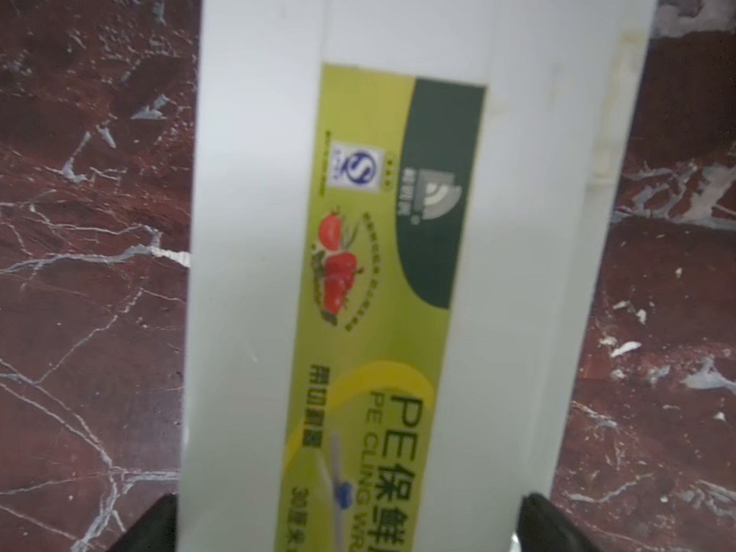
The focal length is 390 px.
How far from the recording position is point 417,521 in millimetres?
84

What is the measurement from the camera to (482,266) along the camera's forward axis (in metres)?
0.078

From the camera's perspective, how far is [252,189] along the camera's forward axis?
7.6 cm

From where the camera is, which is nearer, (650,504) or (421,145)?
(421,145)

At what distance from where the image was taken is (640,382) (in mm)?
175

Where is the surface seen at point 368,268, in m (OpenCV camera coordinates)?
(0.000, -0.001, 0.077)

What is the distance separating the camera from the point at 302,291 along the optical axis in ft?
0.255

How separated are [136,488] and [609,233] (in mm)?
238

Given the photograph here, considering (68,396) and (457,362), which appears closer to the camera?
(457,362)

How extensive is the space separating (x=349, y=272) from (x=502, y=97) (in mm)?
41

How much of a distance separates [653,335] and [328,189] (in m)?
0.166

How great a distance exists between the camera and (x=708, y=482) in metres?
0.181

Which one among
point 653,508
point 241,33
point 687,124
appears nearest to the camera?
point 241,33

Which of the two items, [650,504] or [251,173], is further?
[650,504]

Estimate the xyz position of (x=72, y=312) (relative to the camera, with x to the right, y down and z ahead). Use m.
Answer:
(-0.133, 0.015, 0.171)

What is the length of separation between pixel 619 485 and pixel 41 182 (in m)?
0.283

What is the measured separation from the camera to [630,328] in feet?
0.566

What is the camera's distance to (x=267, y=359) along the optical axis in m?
0.079

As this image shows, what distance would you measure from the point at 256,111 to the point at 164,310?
127 mm

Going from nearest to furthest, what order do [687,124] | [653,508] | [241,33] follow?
[241,33]
[687,124]
[653,508]

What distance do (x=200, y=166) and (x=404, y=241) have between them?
4.1 centimetres

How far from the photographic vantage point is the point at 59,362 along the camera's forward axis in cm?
17.4

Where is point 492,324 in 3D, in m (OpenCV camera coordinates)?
(0.024, 0.009, 0.080)
